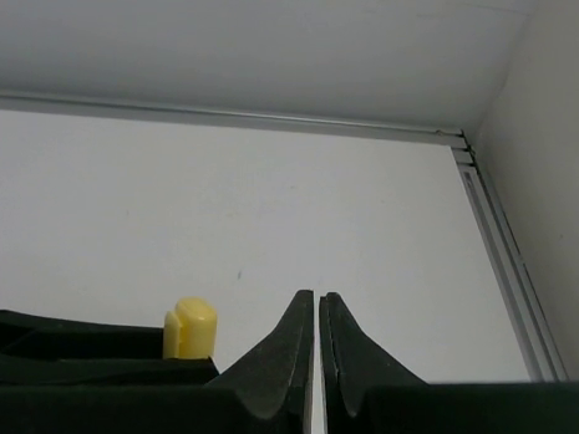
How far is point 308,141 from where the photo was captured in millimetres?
614

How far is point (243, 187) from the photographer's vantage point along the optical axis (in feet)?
1.803

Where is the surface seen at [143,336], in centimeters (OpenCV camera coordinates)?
(-6.2, 5.1, 21.2)

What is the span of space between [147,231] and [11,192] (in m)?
0.142

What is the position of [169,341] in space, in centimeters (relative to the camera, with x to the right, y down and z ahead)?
(-5.0, 5.2, 20.7)

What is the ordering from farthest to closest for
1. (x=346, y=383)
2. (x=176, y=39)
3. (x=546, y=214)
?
(x=176, y=39) > (x=546, y=214) > (x=346, y=383)

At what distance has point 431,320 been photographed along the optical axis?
18.38 inches

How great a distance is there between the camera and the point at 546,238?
54.2cm

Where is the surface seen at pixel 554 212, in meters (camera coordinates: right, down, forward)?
(0.298, -0.006, 0.530)

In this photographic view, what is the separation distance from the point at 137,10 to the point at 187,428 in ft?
2.034

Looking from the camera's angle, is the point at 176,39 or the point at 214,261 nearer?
the point at 214,261

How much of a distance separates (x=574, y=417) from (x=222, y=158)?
0.559 m

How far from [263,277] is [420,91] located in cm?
36.2

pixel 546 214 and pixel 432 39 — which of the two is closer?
pixel 546 214

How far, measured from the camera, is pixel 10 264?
45.4cm

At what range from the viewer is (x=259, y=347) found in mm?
100

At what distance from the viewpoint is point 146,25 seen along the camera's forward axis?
0.589 metres

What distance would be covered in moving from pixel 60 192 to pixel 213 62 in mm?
244

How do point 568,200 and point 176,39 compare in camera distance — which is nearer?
point 568,200

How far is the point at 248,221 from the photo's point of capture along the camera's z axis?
20.43 inches

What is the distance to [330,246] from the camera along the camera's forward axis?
1.675ft

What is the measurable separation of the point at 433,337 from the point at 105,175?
0.377 m

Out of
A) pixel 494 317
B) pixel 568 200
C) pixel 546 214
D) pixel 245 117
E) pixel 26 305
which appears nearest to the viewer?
pixel 26 305
